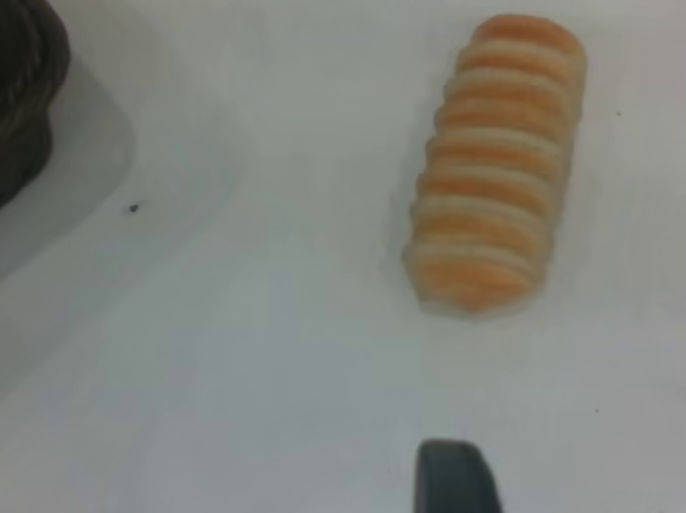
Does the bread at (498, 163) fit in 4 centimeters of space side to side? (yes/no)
No
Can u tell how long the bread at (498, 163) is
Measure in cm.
Looks like 14.4 centimeters.
